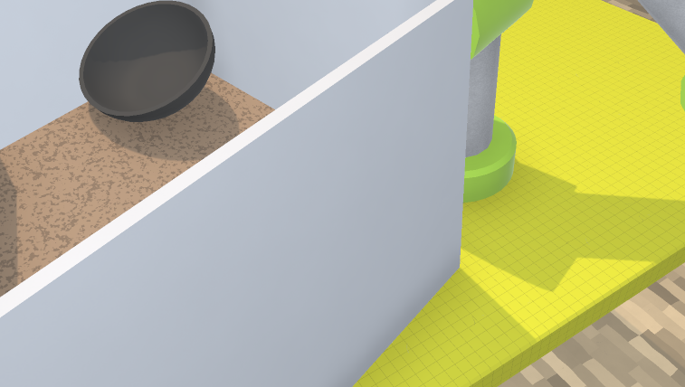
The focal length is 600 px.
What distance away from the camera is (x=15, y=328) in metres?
0.180

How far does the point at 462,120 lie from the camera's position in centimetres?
35.6

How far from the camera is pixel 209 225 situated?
8.91 inches

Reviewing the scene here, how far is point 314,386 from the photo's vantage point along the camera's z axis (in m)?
0.348

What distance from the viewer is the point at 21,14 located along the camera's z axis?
0.385 meters

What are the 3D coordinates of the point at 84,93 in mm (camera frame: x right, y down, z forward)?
(-157, -61, 364)

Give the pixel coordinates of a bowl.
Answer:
[148, 61]

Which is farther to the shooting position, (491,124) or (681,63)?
(681,63)

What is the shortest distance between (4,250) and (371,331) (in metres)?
0.211

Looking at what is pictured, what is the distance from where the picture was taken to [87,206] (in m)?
0.325

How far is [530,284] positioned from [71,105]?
0.358 metres

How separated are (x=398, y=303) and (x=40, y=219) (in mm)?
218

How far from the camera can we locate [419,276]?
1.313 feet

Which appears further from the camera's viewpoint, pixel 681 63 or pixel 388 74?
pixel 681 63

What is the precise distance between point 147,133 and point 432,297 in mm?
227

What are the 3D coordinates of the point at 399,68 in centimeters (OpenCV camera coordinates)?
(2.7, -5.9, 28.2)

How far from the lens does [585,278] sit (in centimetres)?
43.4

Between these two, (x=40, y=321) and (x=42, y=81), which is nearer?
(x=40, y=321)
